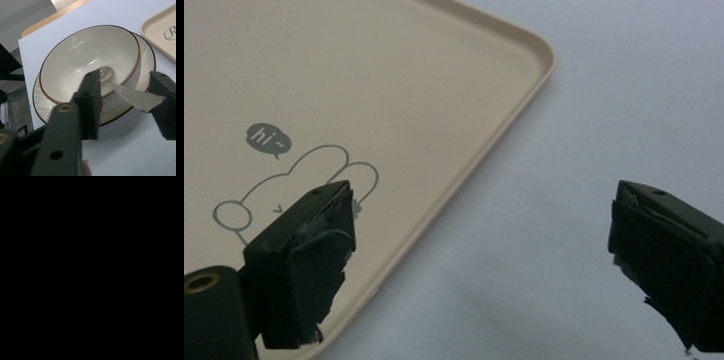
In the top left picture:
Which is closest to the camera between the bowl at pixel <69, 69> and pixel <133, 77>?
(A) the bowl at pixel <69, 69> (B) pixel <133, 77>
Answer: B
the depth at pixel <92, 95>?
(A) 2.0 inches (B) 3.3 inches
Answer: B
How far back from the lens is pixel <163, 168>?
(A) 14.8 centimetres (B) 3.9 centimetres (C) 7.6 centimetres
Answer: A
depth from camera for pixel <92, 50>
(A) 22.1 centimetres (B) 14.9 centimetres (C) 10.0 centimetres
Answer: A
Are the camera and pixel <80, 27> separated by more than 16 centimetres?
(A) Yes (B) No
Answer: A
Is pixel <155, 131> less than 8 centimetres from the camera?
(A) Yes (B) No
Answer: B
